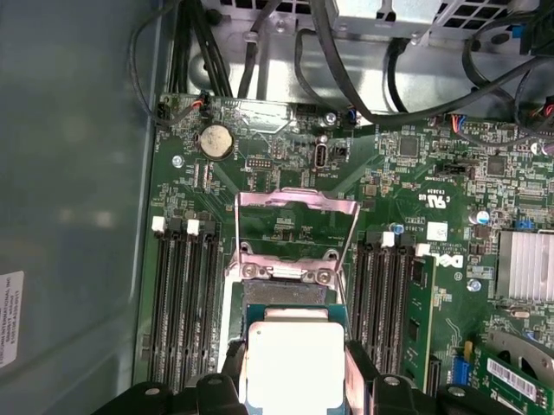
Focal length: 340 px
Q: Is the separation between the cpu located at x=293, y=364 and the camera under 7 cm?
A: no
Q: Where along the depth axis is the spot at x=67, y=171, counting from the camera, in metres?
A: 0.128 m from the camera.
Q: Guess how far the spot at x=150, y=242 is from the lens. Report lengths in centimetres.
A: Close to 21.4 cm.
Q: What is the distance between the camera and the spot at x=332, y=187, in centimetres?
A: Around 22.0 cm.
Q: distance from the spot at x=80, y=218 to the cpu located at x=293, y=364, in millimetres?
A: Approximately 111 mm.
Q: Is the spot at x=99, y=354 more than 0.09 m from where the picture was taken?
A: yes
